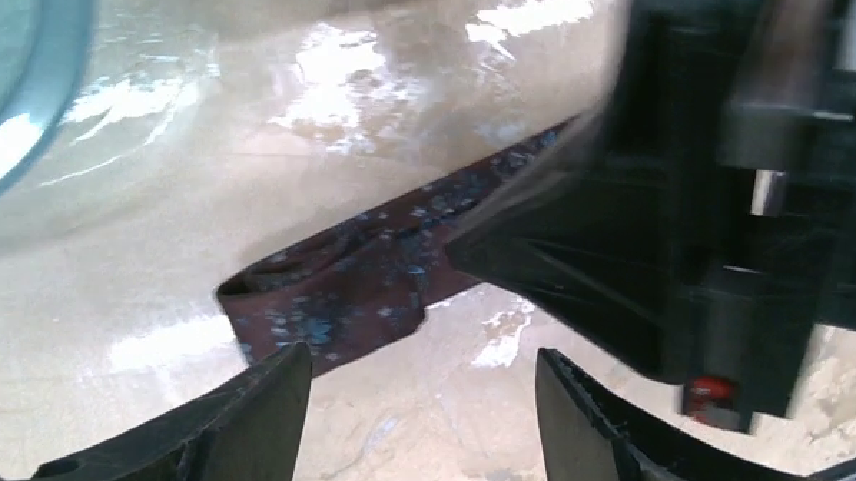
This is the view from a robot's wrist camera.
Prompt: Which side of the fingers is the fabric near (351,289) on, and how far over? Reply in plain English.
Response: The left-right offset of the fabric near (351,289) with respect to the end effector is 29 millimeters to the left.

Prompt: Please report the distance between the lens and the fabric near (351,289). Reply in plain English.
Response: The depth of the fabric near (351,289) is 207 millimeters.

